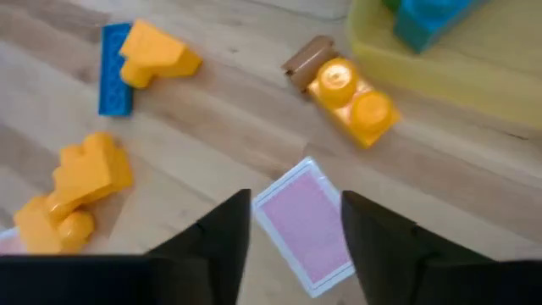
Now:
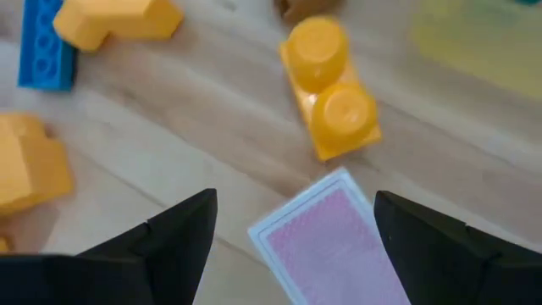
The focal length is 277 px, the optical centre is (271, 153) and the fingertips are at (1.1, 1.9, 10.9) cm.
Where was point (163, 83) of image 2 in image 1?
[191, 106]
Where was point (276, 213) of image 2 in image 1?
[267, 190]
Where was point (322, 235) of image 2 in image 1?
[297, 203]
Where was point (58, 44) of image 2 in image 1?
[122, 85]
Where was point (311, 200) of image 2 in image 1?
[289, 179]
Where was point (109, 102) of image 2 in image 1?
[156, 122]
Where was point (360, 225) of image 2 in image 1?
[322, 195]
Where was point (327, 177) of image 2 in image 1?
[300, 163]
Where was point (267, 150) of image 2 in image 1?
[261, 148]
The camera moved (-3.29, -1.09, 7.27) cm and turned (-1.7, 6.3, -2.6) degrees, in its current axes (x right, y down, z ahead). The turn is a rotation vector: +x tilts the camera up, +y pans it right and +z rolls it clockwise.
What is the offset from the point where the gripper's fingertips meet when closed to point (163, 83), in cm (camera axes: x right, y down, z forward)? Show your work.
In image 1: (191, 106)
Lens distortion: small
With the camera's turn undone = (191, 106) rotated by (1.7, -6.3, 2.6) degrees = (159, 91)
Shift in y = 91 - 83 = 8 px, too small to triangulate
Depth ≈ 18.7 cm
Right of the camera = (x - centre x) × depth / focal length = (163 - 271) × 18.7 / 277 = -7.3 cm
Down from the camera = (y - centre y) × depth / focal length = (83 - 153) × 18.7 / 277 = -4.7 cm
From the fingertips = (right, down, depth) - fingertips = (-7.3, -4.7, 18.7) - (1.1, 1.9, 10.9) = (-8.4, -6.6, 7.8) cm
Between the fingers? no
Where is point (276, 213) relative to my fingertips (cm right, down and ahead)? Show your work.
In image 1: (267, 190)
Lens distortion: small
With the camera's turn undone = (267, 190) rotated by (1.7, -6.3, 2.6) degrees = (235, 181)
Shift in x = 235 - 276 = -41 px
Pixels from centre = 235 - 271 = -36 px
Depth = (focal length × move right - pixels from centre × move ahead) / shift = (277 × (-3.29) - (-36) × 7.27) / (-41) = (-911.33 - (-261.72)) / (-41) = -649.61 / (-41) = 15.8 cm
Right of the camera = (x - centre x) × depth / focal length = (276 - 271) × 15.8 / 277 = 0.3 cm
Down from the camera = (y - centre y) × depth / focal length = (213 - 153) × 15.8 / 277 = 3.4 cm
From the fingertips = (right, down, depth) - fingertips = (0.3, 3.4, 15.8) - (1.1, 1.9, 10.9) = (-0.8, 1.5, 4.9) cm
Between the fingers? no
